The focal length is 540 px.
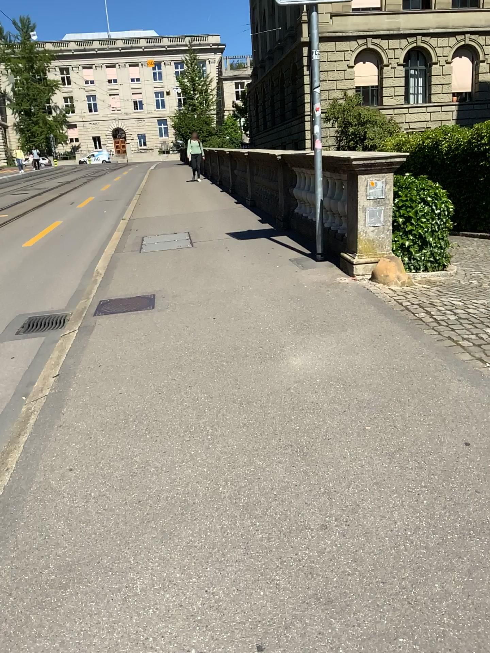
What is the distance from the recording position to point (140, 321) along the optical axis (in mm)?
4297

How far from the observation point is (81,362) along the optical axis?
11.8 feet

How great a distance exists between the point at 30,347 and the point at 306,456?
2.57m

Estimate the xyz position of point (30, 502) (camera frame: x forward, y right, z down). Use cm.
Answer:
(220, -87, 72)

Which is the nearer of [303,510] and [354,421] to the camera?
[303,510]

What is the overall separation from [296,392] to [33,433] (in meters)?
1.36

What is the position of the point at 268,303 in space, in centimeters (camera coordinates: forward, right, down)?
(456, 18, -18)

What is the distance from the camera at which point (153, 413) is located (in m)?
2.83

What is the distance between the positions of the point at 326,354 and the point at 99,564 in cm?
193

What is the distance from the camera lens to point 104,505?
2.13 meters

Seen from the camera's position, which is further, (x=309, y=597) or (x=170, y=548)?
(x=170, y=548)

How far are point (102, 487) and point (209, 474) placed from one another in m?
0.44

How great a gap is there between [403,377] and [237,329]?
1382mm

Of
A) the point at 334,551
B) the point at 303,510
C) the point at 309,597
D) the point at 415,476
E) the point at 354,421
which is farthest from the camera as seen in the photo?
the point at 354,421

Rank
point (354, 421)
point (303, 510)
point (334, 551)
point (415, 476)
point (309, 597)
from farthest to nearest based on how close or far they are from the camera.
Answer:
point (354, 421), point (415, 476), point (303, 510), point (334, 551), point (309, 597)

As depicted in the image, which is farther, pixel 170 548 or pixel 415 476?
pixel 415 476

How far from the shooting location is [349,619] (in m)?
1.54

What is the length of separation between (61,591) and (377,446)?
1.36m

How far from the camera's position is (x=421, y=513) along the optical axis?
1935 mm

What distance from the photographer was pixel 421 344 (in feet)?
11.2

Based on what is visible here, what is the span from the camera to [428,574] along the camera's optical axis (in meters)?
1.67

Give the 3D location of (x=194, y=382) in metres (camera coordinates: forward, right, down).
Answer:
(3.15, -0.30, 0.34)

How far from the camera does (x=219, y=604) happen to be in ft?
5.36
